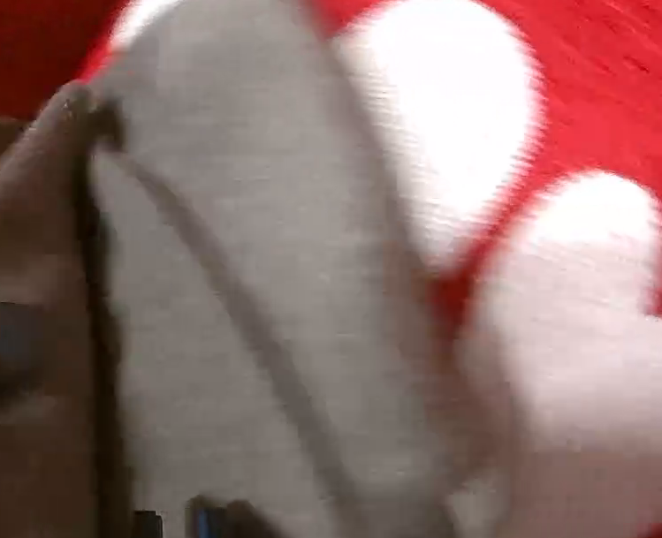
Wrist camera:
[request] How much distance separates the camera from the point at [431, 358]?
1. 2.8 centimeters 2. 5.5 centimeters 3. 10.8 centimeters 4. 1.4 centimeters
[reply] 3
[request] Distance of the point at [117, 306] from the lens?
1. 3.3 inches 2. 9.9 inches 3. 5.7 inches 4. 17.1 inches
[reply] 3
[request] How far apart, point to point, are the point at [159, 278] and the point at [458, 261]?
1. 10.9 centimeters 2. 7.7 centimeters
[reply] 2
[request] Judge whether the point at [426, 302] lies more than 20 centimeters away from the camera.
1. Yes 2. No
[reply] 2
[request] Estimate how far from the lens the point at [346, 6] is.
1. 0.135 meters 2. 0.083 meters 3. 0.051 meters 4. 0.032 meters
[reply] 1
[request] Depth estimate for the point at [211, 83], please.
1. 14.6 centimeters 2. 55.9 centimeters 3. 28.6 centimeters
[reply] 1
